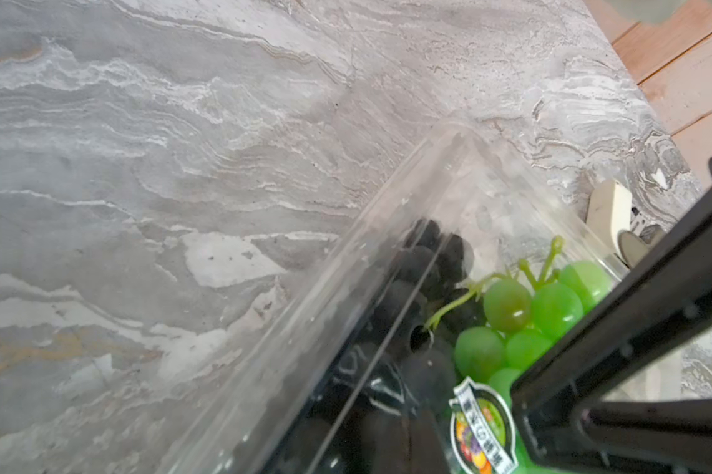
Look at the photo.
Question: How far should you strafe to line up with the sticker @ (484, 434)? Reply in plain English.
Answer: My estimate is 1.9cm right.

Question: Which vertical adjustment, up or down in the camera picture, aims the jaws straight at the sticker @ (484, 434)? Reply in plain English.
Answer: That's a move down.

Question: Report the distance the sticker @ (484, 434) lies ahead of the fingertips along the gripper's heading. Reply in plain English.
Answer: It's 0.9cm.

